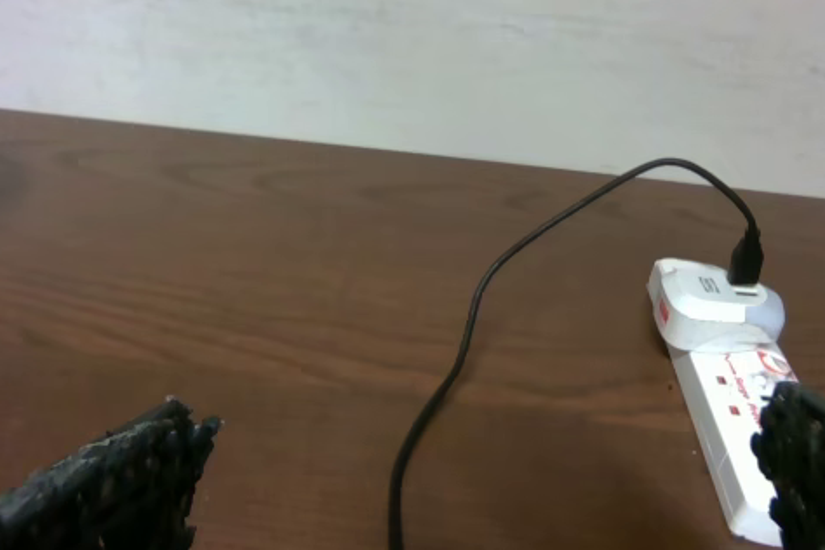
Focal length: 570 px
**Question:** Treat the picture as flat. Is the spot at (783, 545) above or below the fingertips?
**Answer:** below

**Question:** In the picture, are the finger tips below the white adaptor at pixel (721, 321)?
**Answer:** yes

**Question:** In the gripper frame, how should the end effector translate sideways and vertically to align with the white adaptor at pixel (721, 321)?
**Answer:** right by 14.6 centimeters, down by 10.4 centimeters

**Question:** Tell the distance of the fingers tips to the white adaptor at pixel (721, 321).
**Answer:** 27.1 centimeters

